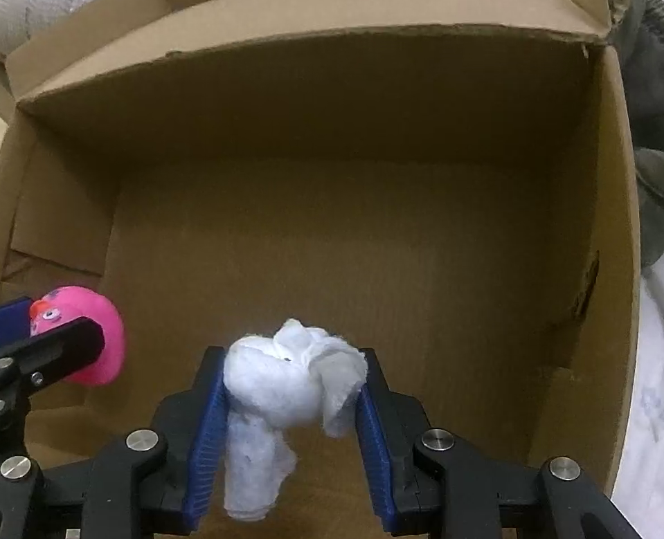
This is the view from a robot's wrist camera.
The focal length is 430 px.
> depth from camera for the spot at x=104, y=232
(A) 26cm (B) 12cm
A
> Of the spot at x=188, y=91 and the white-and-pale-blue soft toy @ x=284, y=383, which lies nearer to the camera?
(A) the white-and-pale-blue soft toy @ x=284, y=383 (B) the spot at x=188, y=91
A
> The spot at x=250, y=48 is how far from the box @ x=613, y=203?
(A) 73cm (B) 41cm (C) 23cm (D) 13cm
D
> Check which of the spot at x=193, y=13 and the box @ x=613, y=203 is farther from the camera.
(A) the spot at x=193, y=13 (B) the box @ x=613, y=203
A
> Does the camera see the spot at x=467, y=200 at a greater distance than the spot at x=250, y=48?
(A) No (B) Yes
B
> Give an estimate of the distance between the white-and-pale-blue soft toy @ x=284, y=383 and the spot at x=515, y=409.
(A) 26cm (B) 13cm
B
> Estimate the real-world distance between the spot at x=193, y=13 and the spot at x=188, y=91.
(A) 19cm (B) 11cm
B
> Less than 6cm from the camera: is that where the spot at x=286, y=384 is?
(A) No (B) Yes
A
